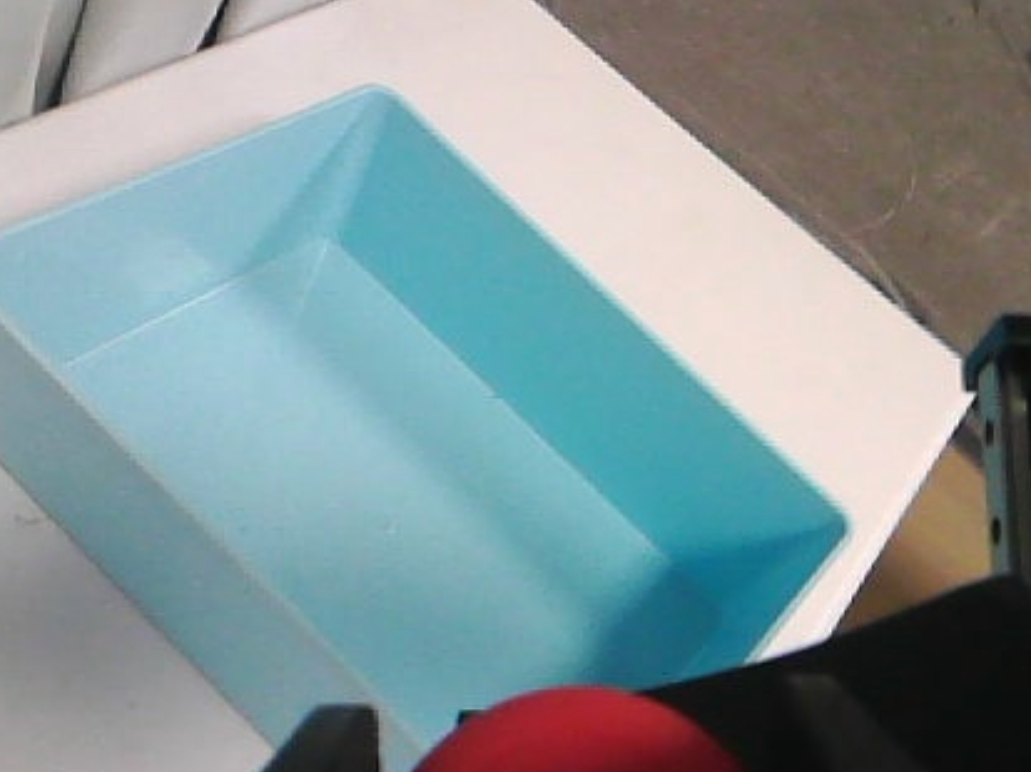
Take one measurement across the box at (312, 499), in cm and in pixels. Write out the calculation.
Real size ~ 25.5 cm
Opposite edges: (177, 644), (551, 244)
Apparent size = sqrt((551 - 177)**2 + (644 - 244)**2) = 548 px
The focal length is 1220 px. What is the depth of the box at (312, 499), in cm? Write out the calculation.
Depth = focal length * real size / apparent size = 1220 * 25.5 / 548 = 56.8 cm
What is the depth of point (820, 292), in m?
0.885
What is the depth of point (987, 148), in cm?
117.5
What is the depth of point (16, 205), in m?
0.602
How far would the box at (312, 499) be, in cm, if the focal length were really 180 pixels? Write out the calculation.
Depth = focal length * real size / apparent size = 180 * 25.5 / 548 = 8.4 cm
